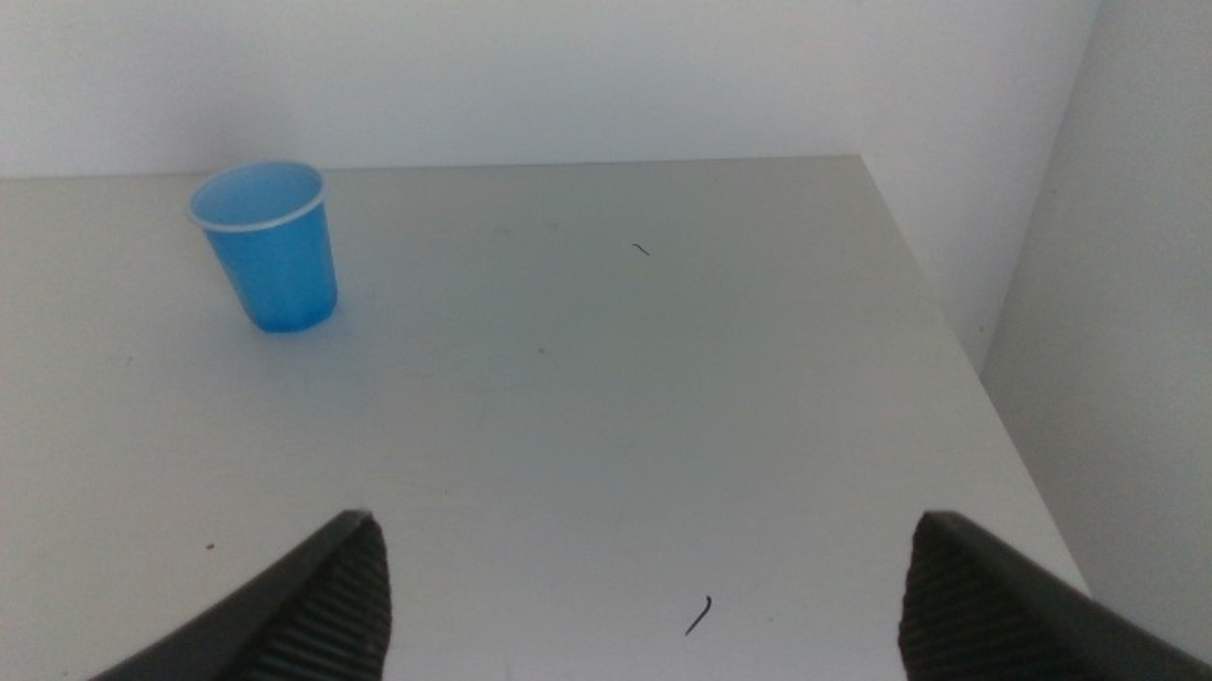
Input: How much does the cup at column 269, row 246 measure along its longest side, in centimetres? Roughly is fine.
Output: Around 9 cm, longest side.
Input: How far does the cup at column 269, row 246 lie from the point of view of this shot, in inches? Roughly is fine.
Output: Estimated at 18 in.
